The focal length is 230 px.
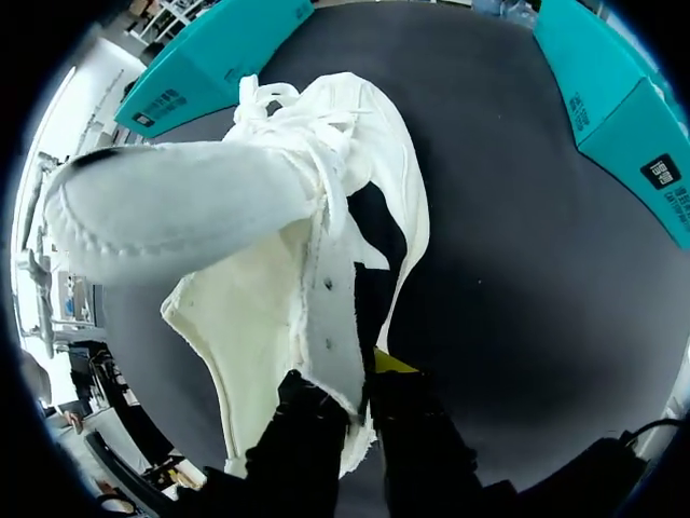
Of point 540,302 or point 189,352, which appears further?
point 189,352

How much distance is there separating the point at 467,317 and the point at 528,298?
0.055 meters

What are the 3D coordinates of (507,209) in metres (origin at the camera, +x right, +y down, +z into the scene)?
(0.114, -0.044, 0.148)

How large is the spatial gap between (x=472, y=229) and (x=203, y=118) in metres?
0.406

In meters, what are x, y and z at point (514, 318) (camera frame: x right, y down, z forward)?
(0.117, 0.041, 0.142)

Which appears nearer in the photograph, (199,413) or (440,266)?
(440,266)

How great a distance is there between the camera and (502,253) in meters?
0.147

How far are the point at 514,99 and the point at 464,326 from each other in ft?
0.761

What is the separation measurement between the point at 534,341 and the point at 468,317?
0.217 feet

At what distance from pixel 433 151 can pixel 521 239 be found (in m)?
0.099

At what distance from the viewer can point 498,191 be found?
0.150 m

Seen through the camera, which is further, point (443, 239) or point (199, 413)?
point (199, 413)

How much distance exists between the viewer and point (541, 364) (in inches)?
5.21

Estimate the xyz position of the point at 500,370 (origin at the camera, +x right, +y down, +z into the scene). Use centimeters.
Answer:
(11.0, 8.3, 14.1)

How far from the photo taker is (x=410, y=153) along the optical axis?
0.457 ft

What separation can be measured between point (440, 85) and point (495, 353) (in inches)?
9.81

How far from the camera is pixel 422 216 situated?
5.69 inches

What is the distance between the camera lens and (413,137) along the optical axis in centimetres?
16.6

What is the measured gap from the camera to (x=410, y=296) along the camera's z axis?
161 millimetres

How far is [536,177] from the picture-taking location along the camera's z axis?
5.58 inches

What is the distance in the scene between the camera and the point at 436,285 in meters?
0.157
